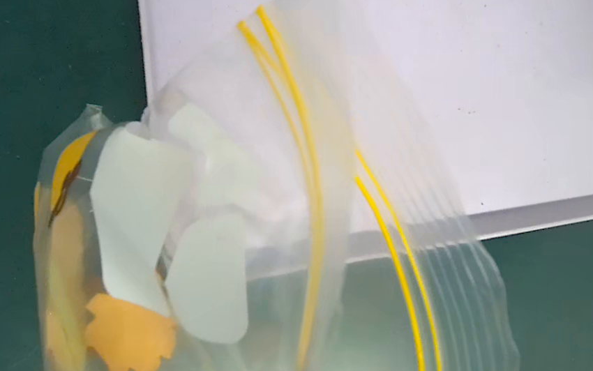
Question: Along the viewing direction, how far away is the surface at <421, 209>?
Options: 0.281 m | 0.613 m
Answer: 0.281 m

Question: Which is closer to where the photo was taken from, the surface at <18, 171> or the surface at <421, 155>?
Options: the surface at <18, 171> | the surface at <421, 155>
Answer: the surface at <18, 171>

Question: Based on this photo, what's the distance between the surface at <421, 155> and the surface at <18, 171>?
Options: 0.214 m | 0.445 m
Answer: 0.214 m

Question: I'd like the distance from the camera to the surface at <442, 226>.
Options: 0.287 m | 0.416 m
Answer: 0.287 m

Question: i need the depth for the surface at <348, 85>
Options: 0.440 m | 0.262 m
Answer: 0.262 m

